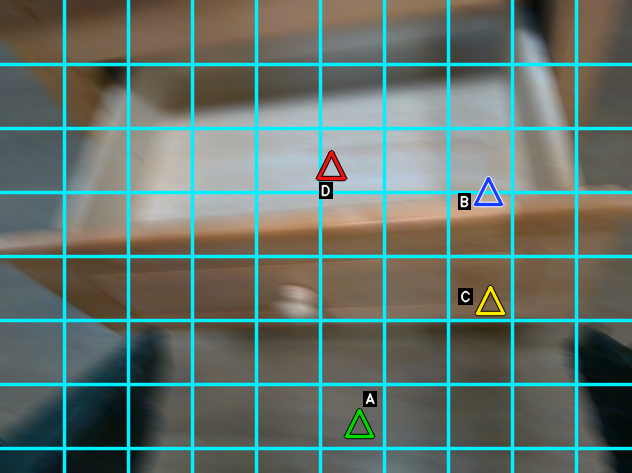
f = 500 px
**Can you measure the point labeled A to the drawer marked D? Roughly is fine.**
33cm

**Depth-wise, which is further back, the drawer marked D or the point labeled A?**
The point labeled A

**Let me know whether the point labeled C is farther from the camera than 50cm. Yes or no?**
No

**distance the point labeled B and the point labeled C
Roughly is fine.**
10cm

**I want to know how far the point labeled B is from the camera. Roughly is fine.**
38cm

